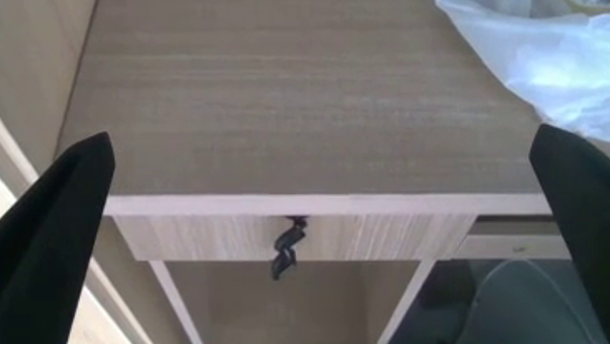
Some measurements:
Q1. quick check: the spot at (364,230) or the bag at (602,45) closer to cam? Answer in JSON.
A1. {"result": "bag at (602,45)"}

Q2. Determine whether the spot at (311,54) or the spot at (245,288) is closer to the camera. Answer in JSON.
A2. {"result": "spot at (311,54)"}

Q3. In this picture, how far from the camera is the spot at (182,205) in inches? Answer in JSON.
A3. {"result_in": 14.8}

Q4. Find the depth of the spot at (235,299). Give it in inches. Answer in JSON.
A4. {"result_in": 36.9}

Q5. What's the distance between the spot at (311,54) and the bag at (602,45) in inches? Answer in JSON.
A5. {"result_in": 8.0}

Q6. What's the distance to the spot at (331,191) from the camera position in inches? Answer in JSON.
A6. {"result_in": 14.9}

Q7. If I drew a straight line from the spot at (235,299) to the spot at (364,230), how long would it be in inches? Answer in JSON.
A7. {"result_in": 21.3}

